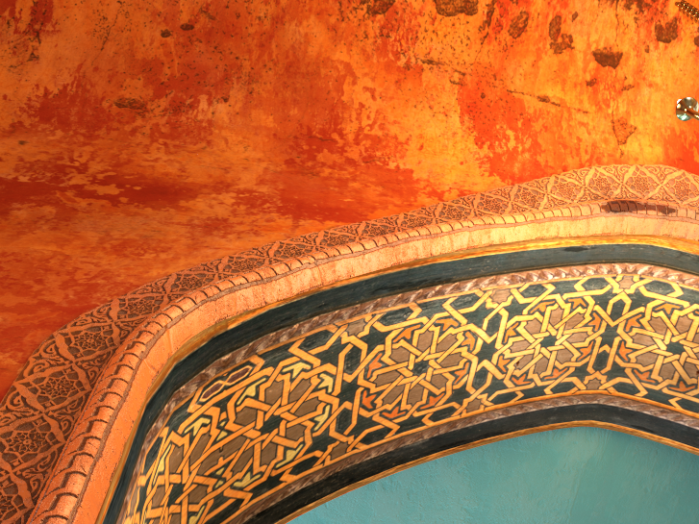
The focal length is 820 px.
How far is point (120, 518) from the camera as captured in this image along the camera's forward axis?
2.15 metres

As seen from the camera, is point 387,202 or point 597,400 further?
point 597,400

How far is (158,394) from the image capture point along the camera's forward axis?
240cm

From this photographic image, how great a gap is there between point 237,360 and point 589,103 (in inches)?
84.9

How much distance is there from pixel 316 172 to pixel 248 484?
50.5 inches

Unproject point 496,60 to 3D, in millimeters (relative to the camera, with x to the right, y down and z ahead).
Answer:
(685, -967, 3902)

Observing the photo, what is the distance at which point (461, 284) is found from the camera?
3.32 meters

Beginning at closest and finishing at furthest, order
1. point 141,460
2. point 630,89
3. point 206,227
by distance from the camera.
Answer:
1. point 141,460
2. point 206,227
3. point 630,89

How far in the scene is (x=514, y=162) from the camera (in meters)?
3.70

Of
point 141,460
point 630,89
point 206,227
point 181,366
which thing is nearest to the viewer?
point 141,460

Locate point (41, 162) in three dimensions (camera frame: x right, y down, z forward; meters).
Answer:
(-1.11, -0.36, 3.39)

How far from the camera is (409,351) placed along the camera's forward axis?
336 cm

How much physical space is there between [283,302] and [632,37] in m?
2.29

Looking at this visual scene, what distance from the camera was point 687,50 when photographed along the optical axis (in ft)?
12.9

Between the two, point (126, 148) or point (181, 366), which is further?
point (126, 148)

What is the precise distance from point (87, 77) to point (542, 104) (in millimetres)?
1957

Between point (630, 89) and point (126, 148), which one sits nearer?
point (126, 148)

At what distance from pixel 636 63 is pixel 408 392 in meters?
1.97

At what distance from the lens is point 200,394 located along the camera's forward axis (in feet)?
8.78

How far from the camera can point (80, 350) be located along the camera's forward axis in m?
2.37

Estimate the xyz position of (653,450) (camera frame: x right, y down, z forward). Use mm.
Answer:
(1674, 1042, 4256)

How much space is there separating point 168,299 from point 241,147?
1145mm

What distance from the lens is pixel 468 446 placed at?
387 cm
